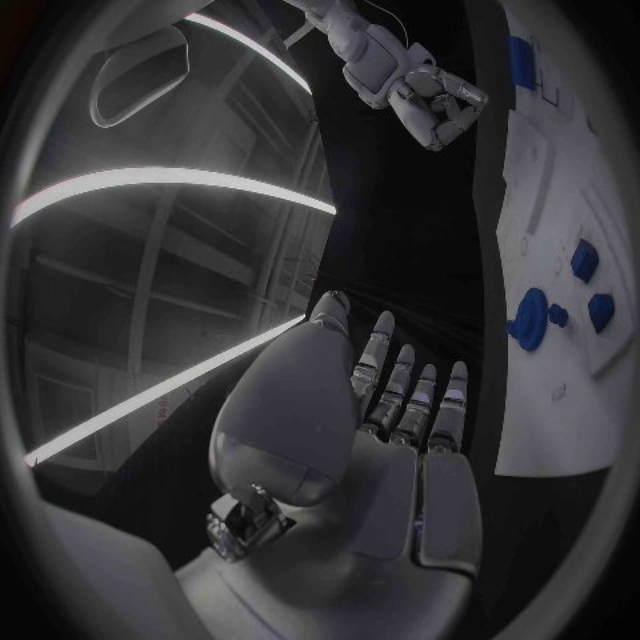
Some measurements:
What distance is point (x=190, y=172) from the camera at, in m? Estimated at 0.993 metres.
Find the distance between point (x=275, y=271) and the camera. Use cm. 284.3 centimetres, roughly.
